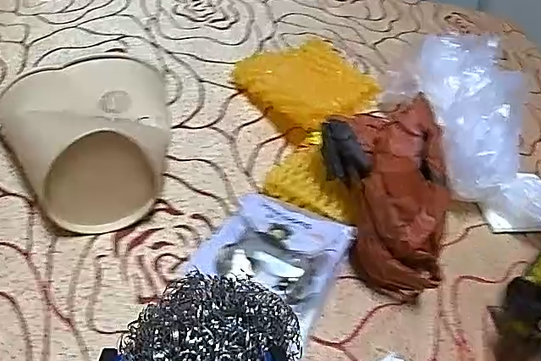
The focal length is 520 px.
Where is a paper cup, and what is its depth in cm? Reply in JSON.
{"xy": [86, 126], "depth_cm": 20.3}
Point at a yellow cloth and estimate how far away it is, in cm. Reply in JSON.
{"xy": [307, 85], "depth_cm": 28.1}
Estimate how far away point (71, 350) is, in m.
0.195
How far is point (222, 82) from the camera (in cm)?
32.0
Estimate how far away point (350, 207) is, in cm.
22.8
